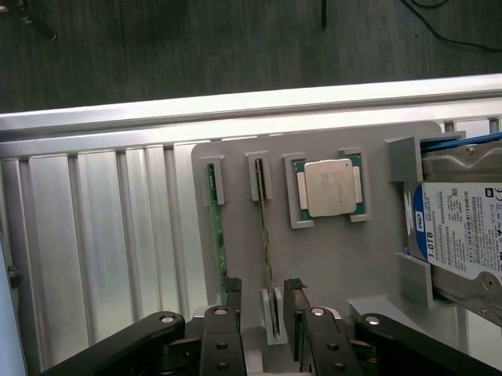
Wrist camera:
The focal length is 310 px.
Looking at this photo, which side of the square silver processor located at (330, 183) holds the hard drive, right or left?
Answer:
Right.
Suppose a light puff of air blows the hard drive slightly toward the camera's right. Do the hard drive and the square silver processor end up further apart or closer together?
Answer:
Further apart.
